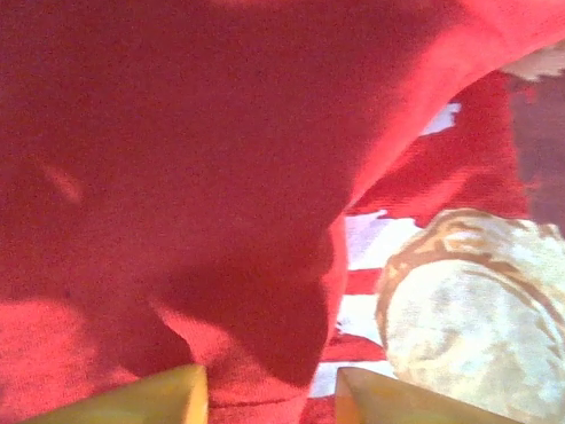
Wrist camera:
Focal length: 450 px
Tell me the distance from the camera to the spot at pixel (475, 94). Give it in mm.
94 mm
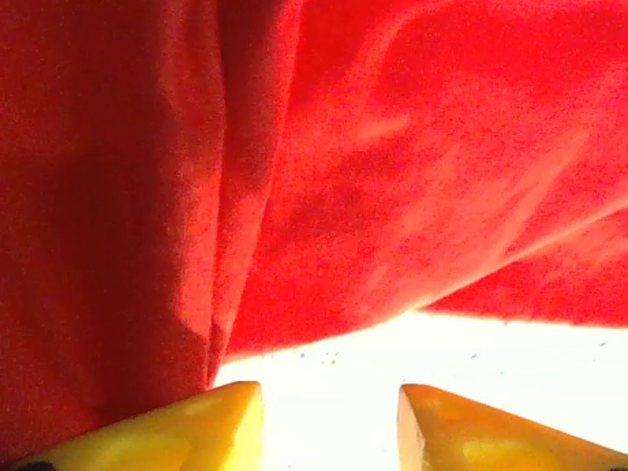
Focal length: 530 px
Tell me the distance from the camera to the spot at pixel (537, 363). Give it in mm.
231 mm
